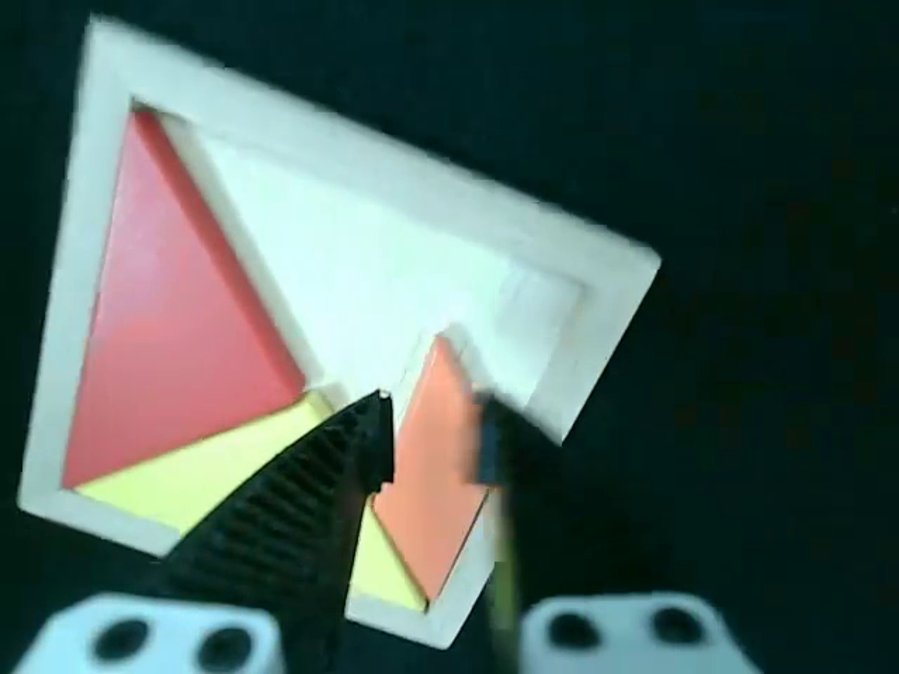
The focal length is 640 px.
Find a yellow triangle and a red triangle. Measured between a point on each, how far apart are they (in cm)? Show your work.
Yellow triangle: pixel (226, 455), depth ≈ 16.4 cm
Red triangle: pixel (170, 311), depth ≈ 15.1 cm
Difference across the image ≈ 3.8 cm
Depth difference = 16.4 - 15.1 = 1.3 cm
Distance = √(difference across the image² + depth difference²) = √(3.8² + 1.3²) = 4.0 cm
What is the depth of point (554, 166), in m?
0.137
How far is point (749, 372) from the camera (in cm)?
15.4
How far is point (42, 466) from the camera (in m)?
0.168
